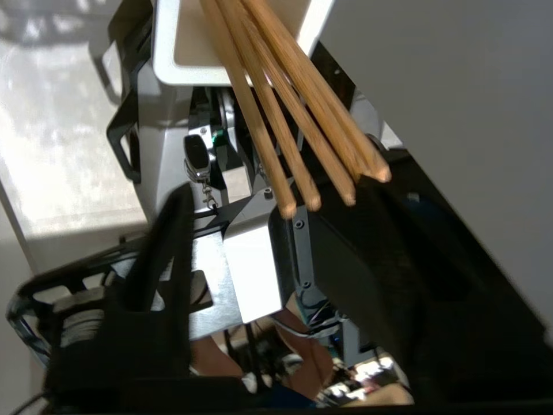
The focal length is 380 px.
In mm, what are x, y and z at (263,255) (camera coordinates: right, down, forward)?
(-16, 54, 417)

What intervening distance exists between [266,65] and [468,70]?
0.324 ft

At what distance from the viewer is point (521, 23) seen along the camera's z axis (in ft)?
0.55

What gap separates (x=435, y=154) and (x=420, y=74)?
0.04 meters

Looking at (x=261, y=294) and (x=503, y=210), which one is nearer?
(x=503, y=210)

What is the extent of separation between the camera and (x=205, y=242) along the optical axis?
1.283 feet

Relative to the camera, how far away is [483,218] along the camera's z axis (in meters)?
0.19

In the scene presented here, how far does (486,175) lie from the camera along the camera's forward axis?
0.19 metres

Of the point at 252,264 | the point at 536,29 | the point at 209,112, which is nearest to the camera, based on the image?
the point at 536,29

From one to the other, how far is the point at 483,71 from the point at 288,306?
0.36m

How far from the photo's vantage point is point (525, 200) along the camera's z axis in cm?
17.6

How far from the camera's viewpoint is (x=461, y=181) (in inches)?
7.92

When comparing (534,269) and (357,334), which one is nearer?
(534,269)

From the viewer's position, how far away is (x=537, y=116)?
167 mm

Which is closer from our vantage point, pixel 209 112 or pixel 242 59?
pixel 242 59

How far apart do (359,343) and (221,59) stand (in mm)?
455

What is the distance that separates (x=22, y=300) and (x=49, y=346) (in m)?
0.06

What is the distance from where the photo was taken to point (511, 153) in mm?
178

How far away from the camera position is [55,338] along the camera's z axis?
351 millimetres

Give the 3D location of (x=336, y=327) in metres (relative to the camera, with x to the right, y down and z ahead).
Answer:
(0.081, 0.165, 0.520)

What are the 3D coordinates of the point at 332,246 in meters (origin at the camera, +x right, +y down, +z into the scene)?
(0.056, 0.042, 0.396)

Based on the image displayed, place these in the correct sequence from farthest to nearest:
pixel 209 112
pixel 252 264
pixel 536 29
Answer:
pixel 209 112, pixel 252 264, pixel 536 29

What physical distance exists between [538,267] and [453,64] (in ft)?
0.34
